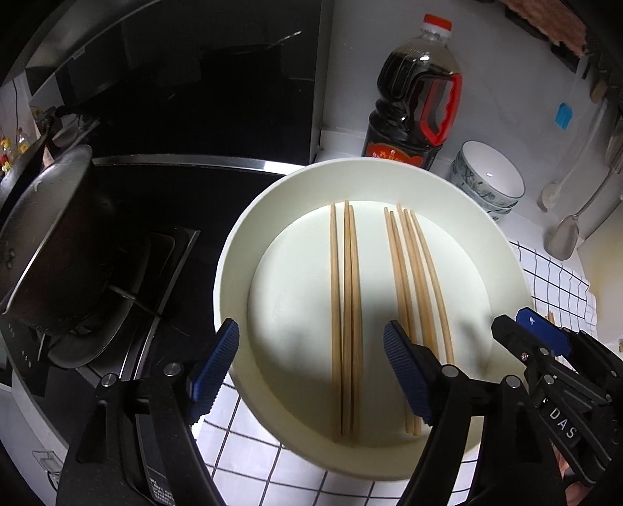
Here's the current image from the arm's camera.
distance to the spot at (319, 167) minus distance to the large white plate near (241, 249) (m) = 0.034
the dark sauce bottle near (417, 97) observed depth (m) = 0.193
depth margin the spot at (185, 136) over the spot at (206, 420) (m) = 0.157
viewer distance to the spot at (135, 259) (m) = 0.193
depth reading for the spot at (342, 394) (m) = 0.171
